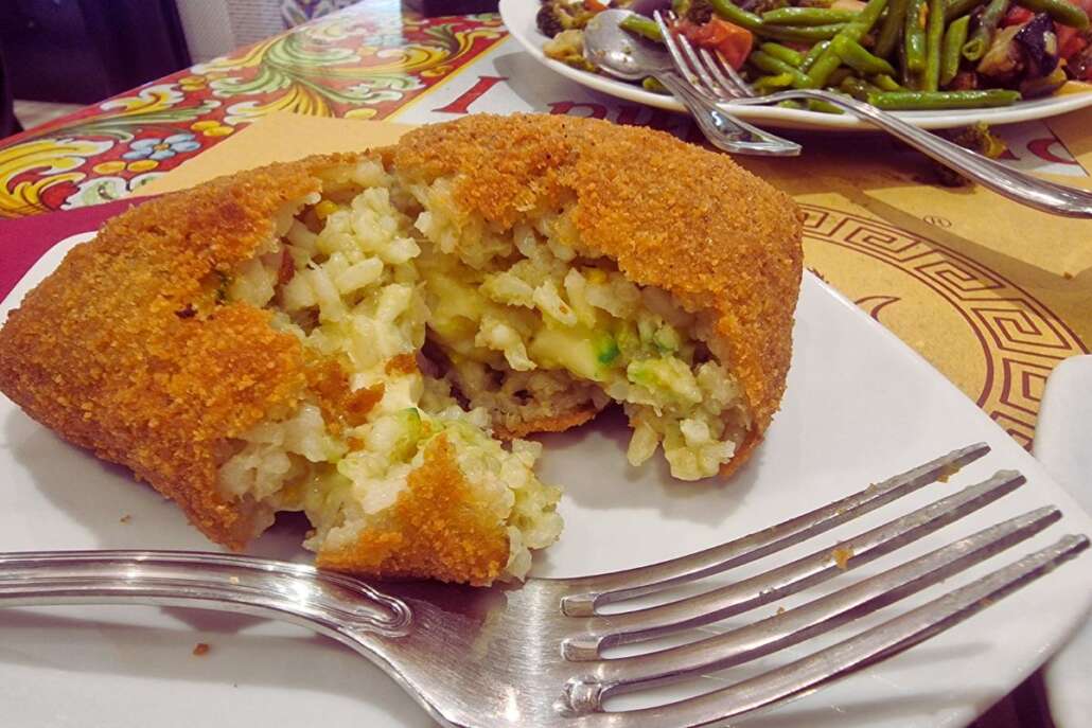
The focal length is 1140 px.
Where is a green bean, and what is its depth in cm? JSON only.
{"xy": [944, 100], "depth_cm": 41.6}
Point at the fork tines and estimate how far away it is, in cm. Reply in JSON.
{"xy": [701, 64], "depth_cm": 44.3}
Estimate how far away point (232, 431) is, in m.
0.24
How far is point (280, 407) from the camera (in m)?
0.24
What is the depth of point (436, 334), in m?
0.28
